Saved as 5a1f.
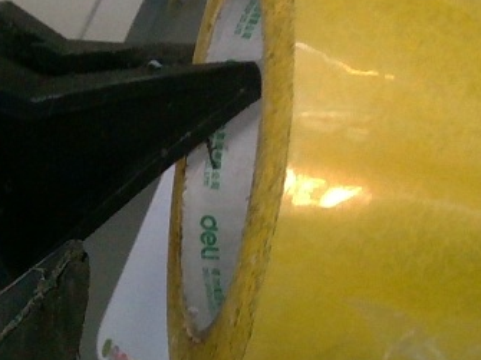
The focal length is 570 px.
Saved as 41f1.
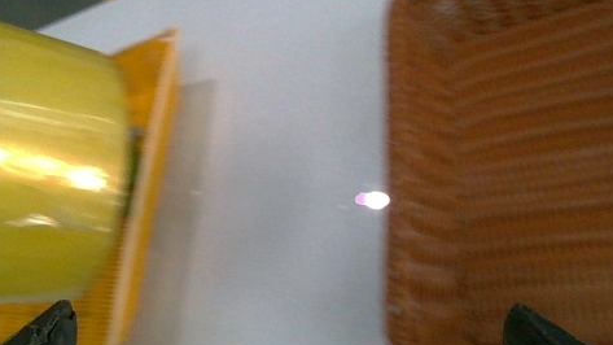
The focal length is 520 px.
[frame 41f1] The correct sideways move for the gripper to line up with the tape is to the left.
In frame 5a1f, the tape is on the right.
